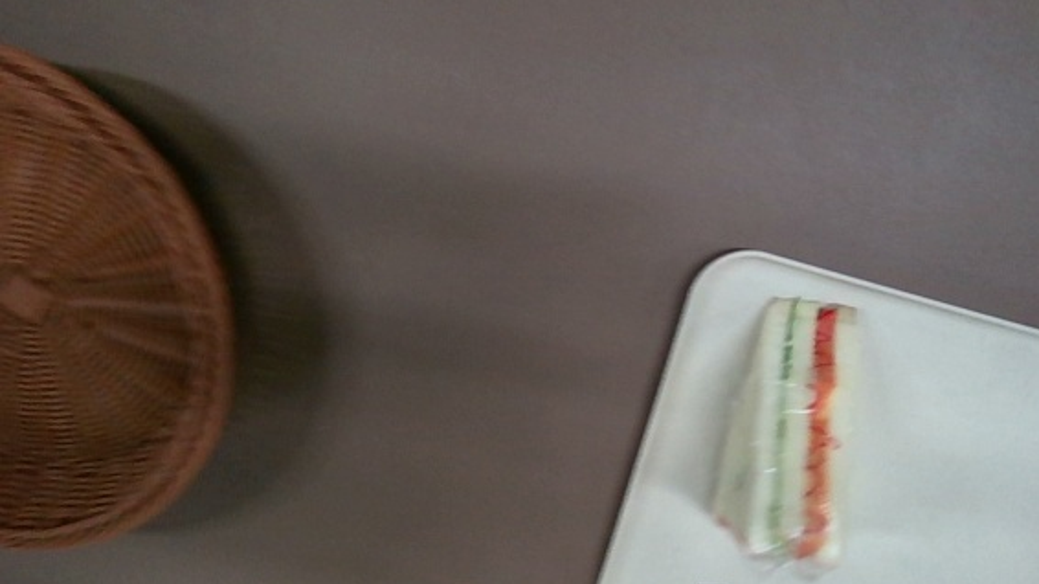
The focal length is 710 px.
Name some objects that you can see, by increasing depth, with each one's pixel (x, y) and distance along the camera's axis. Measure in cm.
- wrapped sandwich: [779, 482]; 37.9 cm
- brown wicker basket: [116, 320]; 42.5 cm

